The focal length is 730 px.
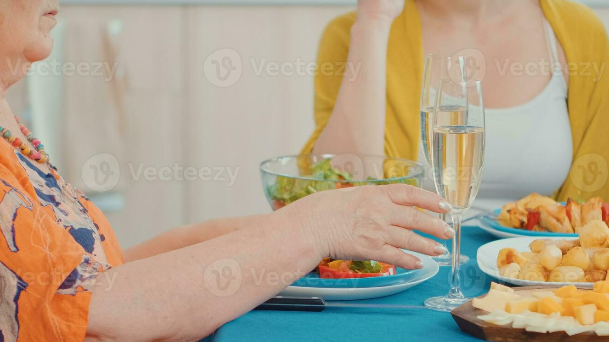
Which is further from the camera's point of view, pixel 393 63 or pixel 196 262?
pixel 393 63

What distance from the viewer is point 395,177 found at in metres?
1.27

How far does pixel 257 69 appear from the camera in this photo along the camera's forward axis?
3.38 m

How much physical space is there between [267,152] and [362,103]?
180 cm

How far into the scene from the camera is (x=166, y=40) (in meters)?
3.33

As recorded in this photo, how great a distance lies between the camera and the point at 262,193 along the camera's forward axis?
137 inches

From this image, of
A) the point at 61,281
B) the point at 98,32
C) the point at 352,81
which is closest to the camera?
the point at 61,281

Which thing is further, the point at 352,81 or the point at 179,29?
the point at 179,29

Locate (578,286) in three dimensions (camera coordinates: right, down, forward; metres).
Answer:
(0.32, 0.14, 0.84)

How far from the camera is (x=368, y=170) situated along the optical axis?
53.5 inches

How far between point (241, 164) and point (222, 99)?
32 centimetres

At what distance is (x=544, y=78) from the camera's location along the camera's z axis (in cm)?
185

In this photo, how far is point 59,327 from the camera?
28.7 inches

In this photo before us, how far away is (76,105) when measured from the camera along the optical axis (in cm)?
318

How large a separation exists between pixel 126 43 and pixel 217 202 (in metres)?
0.84

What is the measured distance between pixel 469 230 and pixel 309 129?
7.08 feet

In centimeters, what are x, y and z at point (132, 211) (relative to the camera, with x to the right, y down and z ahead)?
(-82, 19, 350)

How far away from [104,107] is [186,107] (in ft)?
1.24

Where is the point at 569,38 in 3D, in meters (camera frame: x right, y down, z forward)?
(0.68, -0.34, 1.86)

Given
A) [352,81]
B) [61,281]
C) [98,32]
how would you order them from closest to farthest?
1. [61,281]
2. [352,81]
3. [98,32]

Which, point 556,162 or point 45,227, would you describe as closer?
point 45,227

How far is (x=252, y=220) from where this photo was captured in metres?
1.18

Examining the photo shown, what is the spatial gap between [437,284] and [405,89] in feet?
3.33
